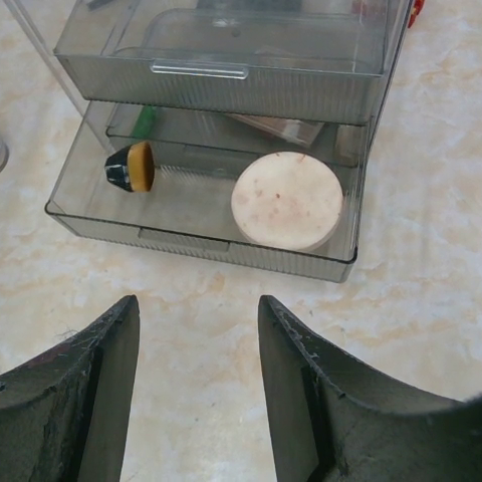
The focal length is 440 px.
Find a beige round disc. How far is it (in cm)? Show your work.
Position in the image: (288, 193)
Opposite edges: (234, 190), (341, 210)
Size in pixels = √((341 - 234)² + (210 - 190)²) = 109 px
Physical size ≈ 8.6 cm
Depth = focal length · physical size / size in pixels = 440 · 8.6 / 109 = 34.7 cm
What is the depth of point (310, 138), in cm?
41.1
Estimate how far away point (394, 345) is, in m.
0.357
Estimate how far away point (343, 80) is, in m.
0.280
